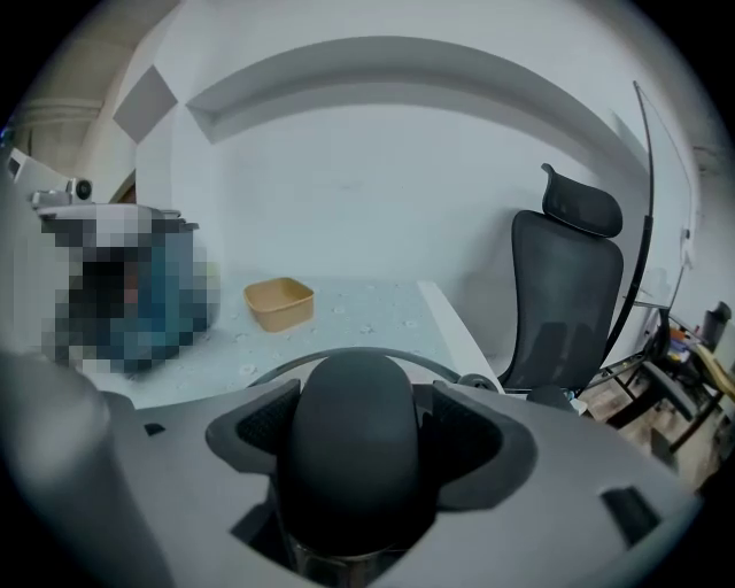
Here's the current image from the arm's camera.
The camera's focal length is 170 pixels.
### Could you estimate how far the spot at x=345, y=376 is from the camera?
approx. 10.1 cm

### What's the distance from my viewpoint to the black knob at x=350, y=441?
approx. 7.3 cm

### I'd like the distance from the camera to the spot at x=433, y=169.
approx. 44.0 cm

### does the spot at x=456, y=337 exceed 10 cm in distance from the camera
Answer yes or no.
yes

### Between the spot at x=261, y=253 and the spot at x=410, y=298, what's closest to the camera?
the spot at x=410, y=298

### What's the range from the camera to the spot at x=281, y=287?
approx. 39.3 cm

